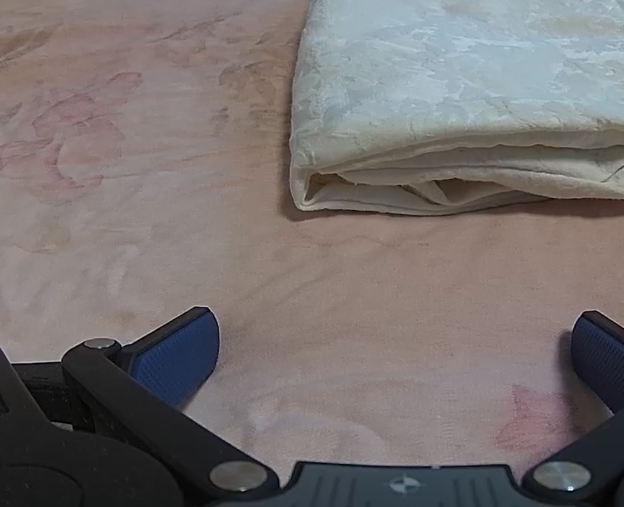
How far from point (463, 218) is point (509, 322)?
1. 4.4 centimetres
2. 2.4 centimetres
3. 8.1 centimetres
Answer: 1
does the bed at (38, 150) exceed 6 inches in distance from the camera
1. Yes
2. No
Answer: 1
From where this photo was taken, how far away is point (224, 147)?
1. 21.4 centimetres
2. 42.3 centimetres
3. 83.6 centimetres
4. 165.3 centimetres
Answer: 1
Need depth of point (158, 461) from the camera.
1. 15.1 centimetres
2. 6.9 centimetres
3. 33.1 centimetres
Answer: 2
